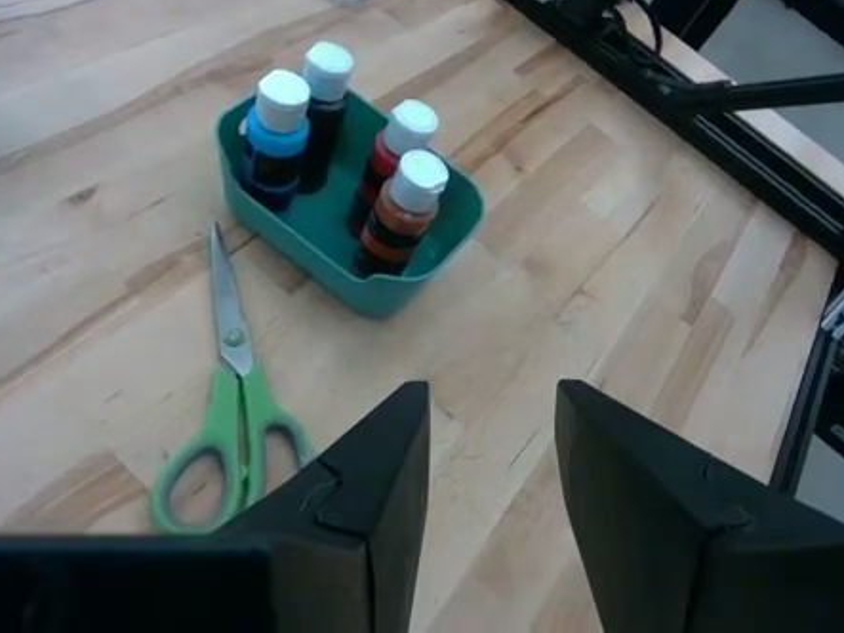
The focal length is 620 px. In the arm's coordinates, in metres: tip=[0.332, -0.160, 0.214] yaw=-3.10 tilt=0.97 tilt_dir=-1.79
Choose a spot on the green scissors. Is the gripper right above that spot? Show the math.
Green scissors: at (246, 407)
Where the gripper would land: (287, 584)
Error right in the image ≈ -0.034 m
Error up in the image ≈ 0.082 m
Image right, in the arm's axes = (cos(yaw), sin(yaw)) = (cos(-3.10), sin(-3.10)) = (-0.999, -0.042)
Image up, in the arm's axes = (-sin(yaw), cos(yaw)) = (0.042, -0.999)
Move = error right × image right + error up × image up = -0.034 × (-0.999, -0.042) + 0.082 × (0.042, -0.999) = (0.037, -0.080) m
Goal = tip + move = (0.332, -0.160) + (0.037, -0.080) = (0.369, -0.240) m
Distance to move = √(0.037² + (-0.080)²) = 0.088 m
Lined up (within 0.02 m)? 0.088 ≥ 0.02, so no
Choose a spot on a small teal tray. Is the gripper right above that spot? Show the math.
Small teal tray: at (296, 239)
Where the gripper would land: (287, 584)
Error right in the image ≈ -0.025 m
Error up in the image ≈ 0.176 m
Image right, in the arm's axes = (cos(yaw), sin(yaw)) = (cos(-3.10), sin(-3.10)) = (-0.999, -0.042)
Image up, in the arm's axes = (-sin(yaw), cos(yaw)) = (0.042, -0.999)
Move = error right × image right + error up × image up = -0.025 × (-0.999, -0.042) + 0.176 × (0.042, -0.999) = (0.032, -0.175) m
Goal = tip + move = (0.332, -0.160) + (0.032, -0.175) = (0.364, -0.335) m
Distance to move = √(0.032² + (-0.175)²) = 0.178 m
Lined up (within 0.02 m)? 0.178 ≥ 0.02, so no
